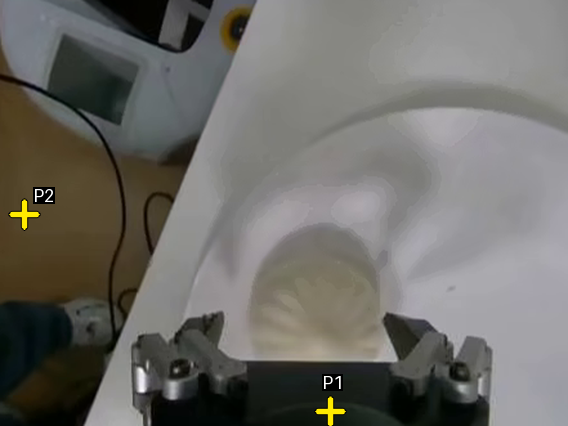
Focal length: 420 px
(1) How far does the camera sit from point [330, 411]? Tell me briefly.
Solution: Roughly 13.2 centimetres from the viewpoint.
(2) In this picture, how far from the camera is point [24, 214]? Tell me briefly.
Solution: Maybe 108.9 centimetres.
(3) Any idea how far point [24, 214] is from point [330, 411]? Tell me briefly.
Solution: Best guess: 117.9 centimetres.
